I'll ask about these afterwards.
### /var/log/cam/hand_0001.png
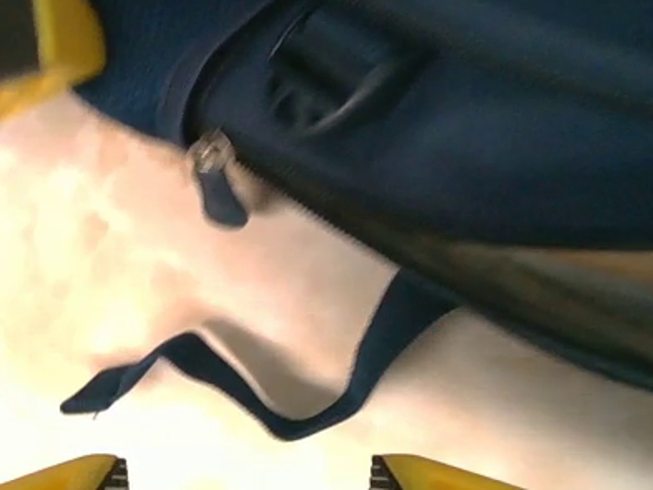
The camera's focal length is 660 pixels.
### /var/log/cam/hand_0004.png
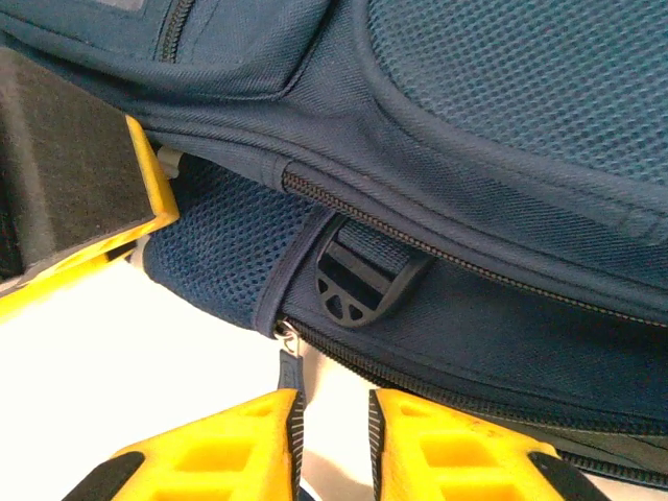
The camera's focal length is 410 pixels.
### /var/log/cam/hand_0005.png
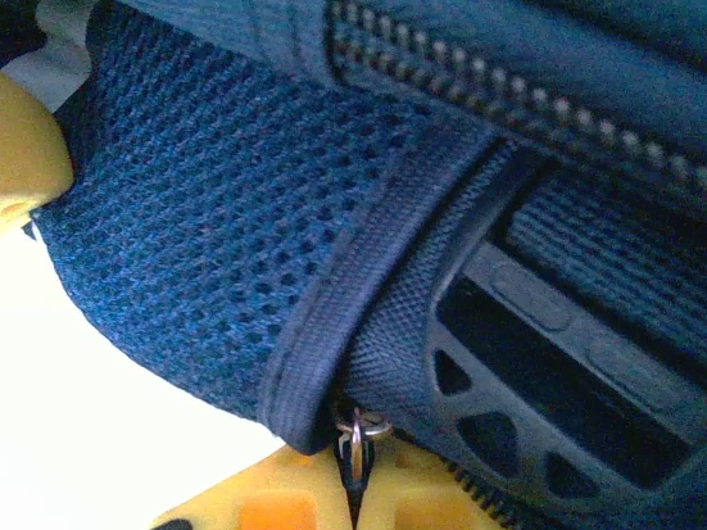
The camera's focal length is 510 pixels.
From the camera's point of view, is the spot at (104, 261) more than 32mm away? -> Yes.
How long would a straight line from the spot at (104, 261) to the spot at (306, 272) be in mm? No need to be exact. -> Around 35mm.
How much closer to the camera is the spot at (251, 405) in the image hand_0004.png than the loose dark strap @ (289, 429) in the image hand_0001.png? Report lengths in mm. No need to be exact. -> 114mm.
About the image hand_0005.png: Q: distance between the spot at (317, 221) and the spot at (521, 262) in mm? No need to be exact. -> Around 27mm.
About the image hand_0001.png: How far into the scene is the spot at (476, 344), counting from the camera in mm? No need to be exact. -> Around 194mm.
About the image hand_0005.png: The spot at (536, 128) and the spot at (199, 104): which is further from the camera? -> The spot at (199, 104).
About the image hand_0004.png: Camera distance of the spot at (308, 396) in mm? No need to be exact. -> Around 167mm.
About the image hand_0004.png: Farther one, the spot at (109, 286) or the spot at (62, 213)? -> The spot at (109, 286).
